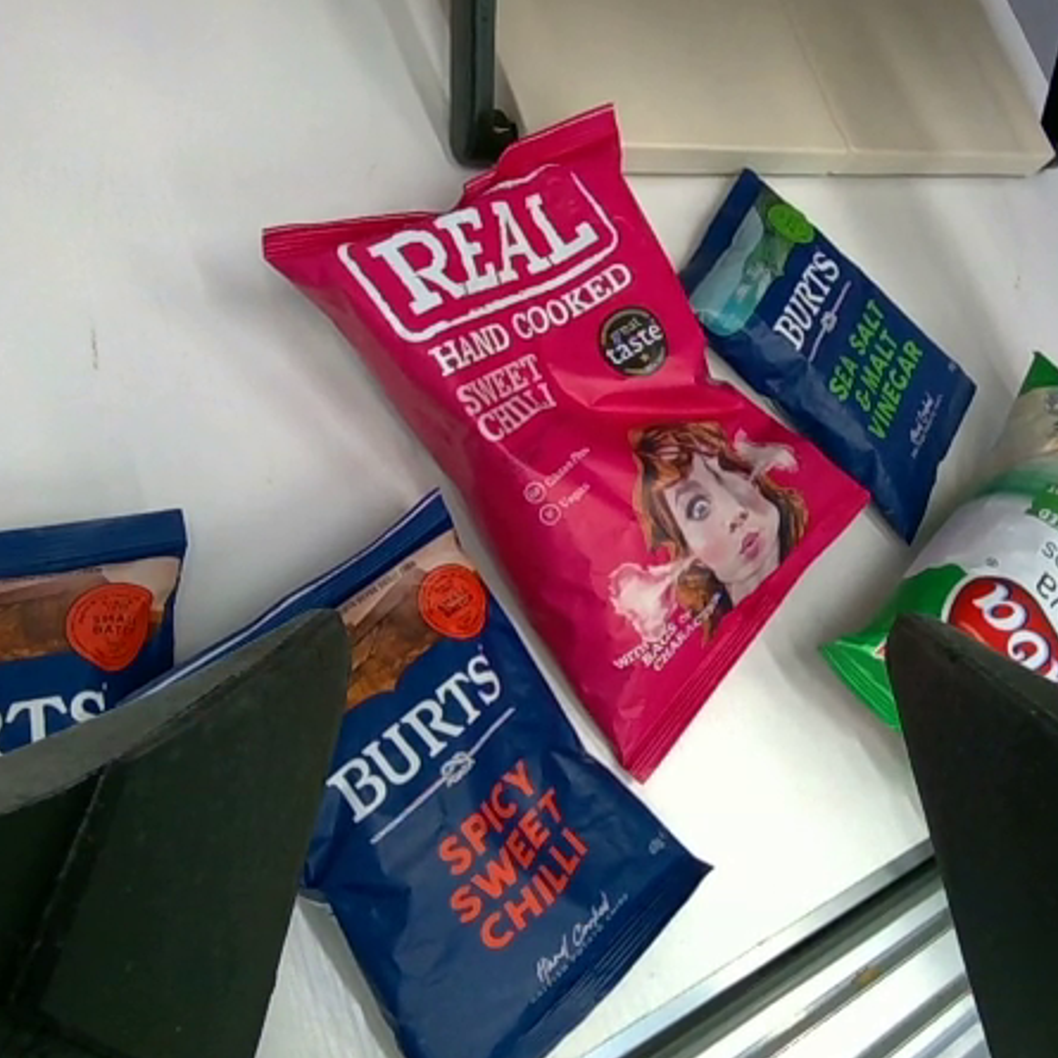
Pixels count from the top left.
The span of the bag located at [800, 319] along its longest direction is 19 cm.
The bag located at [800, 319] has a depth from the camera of 50 cm.
